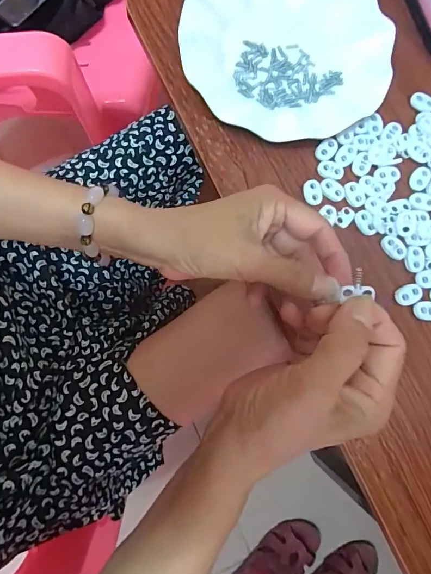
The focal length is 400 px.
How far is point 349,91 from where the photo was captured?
0.36 m

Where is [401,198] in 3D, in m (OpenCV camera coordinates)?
(0.160, -0.083, 0.367)

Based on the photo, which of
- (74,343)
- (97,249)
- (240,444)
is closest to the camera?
(240,444)

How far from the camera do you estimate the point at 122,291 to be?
0.50 m

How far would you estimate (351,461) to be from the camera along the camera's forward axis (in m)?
0.34

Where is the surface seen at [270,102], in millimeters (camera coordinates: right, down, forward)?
(47, -170, 351)

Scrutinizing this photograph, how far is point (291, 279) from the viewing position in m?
0.26

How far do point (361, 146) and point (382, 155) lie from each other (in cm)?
1.9

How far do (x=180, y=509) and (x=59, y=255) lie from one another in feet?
0.95

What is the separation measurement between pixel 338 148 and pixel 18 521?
17.58 inches

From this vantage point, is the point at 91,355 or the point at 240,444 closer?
the point at 240,444

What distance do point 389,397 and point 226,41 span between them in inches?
12.52

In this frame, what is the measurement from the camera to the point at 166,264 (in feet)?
0.86

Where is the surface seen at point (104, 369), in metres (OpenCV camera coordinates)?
(-0.111, 0.076, 0.387)

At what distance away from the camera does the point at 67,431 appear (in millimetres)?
366

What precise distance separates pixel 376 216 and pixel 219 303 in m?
0.16

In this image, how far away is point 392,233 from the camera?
362mm

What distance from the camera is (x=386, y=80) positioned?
1.147 ft

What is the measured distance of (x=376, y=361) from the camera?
25.1cm

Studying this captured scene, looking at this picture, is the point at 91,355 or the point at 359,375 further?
the point at 91,355

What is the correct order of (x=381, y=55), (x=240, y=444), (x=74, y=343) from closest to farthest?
(x=240, y=444) < (x=381, y=55) < (x=74, y=343)

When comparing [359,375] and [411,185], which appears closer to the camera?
[359,375]

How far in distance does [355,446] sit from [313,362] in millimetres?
157
